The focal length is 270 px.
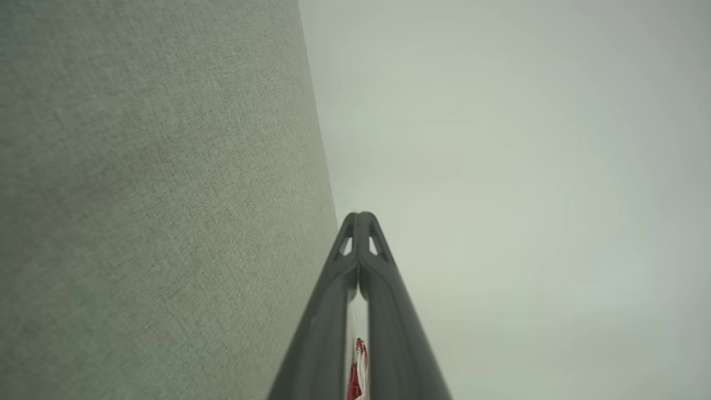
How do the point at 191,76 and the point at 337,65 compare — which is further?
the point at 337,65

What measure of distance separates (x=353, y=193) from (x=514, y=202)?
33.6cm

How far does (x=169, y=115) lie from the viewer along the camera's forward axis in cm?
12.6

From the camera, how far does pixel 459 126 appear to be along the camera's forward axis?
50.5cm

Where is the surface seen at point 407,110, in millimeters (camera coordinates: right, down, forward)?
(104, -157, 517)

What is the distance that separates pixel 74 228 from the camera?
0.09 metres

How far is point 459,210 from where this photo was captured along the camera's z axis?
22.63 inches

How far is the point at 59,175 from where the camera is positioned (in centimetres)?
8.8

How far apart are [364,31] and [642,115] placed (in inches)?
19.57

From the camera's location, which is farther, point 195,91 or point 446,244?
point 446,244

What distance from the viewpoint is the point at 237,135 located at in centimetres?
17.3

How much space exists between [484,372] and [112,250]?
0.96m

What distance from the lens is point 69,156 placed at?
9.1cm

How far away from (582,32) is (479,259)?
0.47 metres

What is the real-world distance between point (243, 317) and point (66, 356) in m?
0.10

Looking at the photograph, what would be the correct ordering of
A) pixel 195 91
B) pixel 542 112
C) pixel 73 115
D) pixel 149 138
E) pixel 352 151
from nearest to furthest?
pixel 73 115 → pixel 149 138 → pixel 195 91 → pixel 542 112 → pixel 352 151

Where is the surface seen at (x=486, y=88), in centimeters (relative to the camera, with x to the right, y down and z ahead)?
(23.4, -18.3, 46.9)

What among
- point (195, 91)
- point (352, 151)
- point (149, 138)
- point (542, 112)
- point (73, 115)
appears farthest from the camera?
point (352, 151)

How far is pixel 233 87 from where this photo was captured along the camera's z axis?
167mm

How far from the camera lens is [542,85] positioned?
44.4 cm

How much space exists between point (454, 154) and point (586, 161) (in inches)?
9.05

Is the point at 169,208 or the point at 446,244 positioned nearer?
the point at 169,208

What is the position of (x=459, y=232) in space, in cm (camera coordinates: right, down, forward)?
(23.7, 9.1, 60.0)
